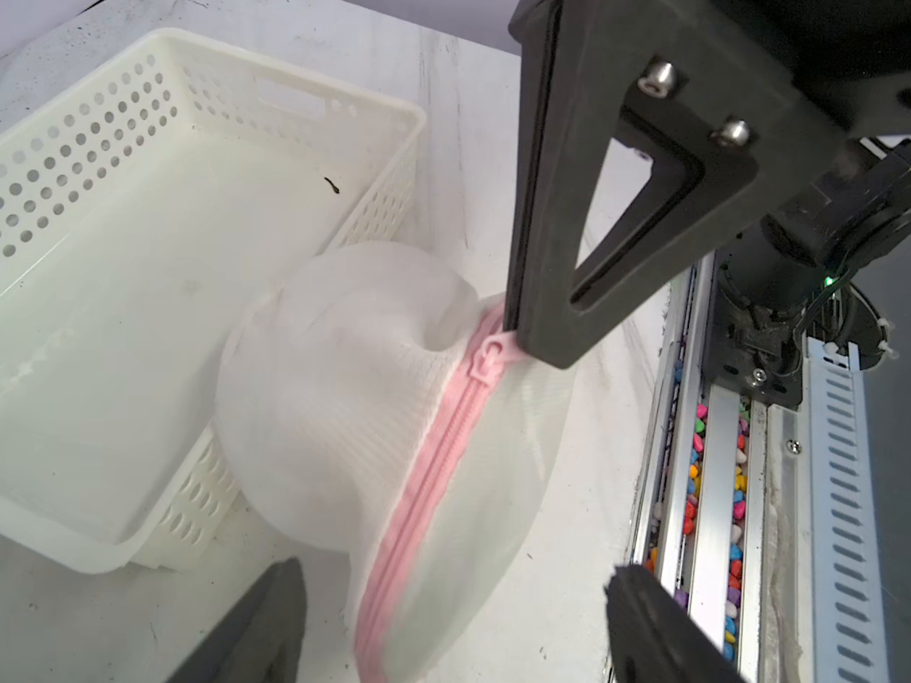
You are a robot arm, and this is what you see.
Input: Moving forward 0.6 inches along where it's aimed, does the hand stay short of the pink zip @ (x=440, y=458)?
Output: Yes.
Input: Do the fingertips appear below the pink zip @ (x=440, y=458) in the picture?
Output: Yes.
